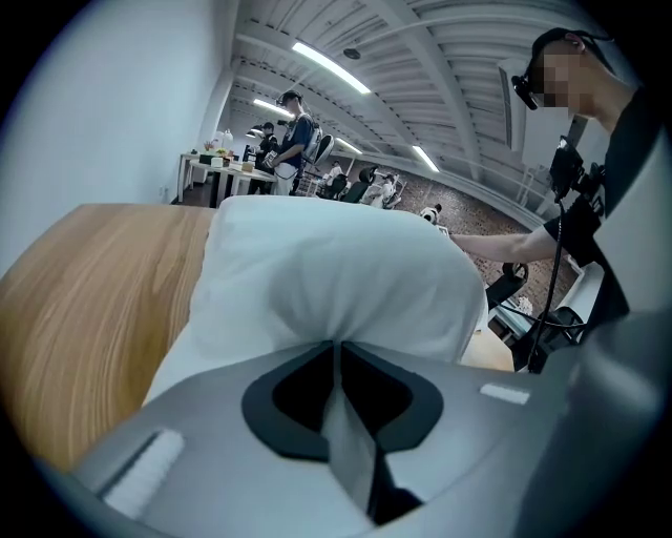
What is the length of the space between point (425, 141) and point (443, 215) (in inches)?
83.67

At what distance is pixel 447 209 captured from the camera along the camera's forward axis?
3858mm

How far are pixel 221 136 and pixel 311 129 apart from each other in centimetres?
333.7

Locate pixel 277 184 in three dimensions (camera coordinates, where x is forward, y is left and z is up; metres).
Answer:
(1.618, 0.637, 0.927)

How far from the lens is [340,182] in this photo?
12.764ft

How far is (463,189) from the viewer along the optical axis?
134.24 inches

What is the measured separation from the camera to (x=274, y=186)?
1653mm

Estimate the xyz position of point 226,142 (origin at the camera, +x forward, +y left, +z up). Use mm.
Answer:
(1321, 1234, 1421)

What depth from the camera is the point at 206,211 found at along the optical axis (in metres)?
0.34

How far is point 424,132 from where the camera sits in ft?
9.15

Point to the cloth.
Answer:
(336, 352)

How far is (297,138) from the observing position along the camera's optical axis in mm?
1385

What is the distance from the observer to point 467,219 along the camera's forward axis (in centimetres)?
346.0
